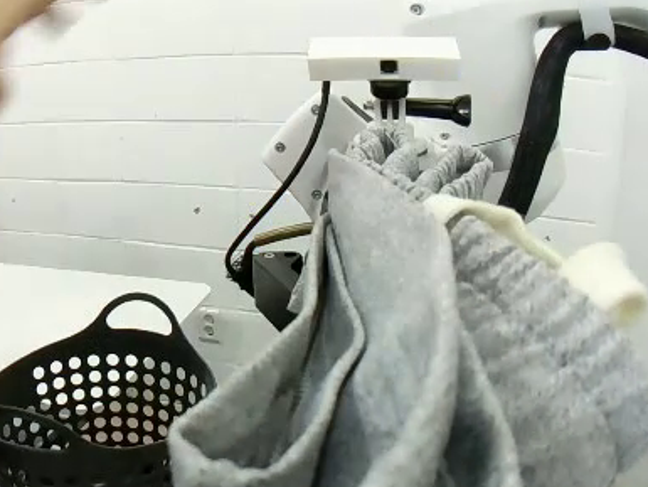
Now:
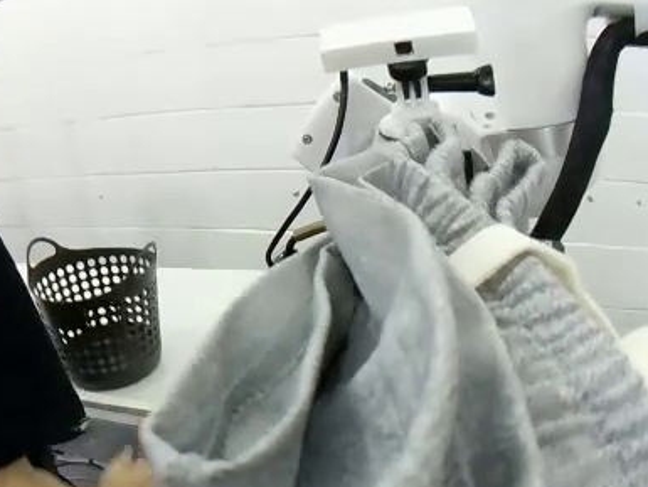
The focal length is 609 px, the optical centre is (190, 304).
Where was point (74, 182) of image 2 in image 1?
out of view
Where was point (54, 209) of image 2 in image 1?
out of view
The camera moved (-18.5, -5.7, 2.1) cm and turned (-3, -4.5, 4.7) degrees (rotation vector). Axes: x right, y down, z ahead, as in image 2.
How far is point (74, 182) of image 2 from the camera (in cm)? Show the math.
Match in image 1: out of view, so can't triangulate
Depth ≈ 200.7 cm
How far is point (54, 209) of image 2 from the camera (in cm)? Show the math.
Match in image 1: out of view, so can't triangulate
Depth ≈ 208.6 cm
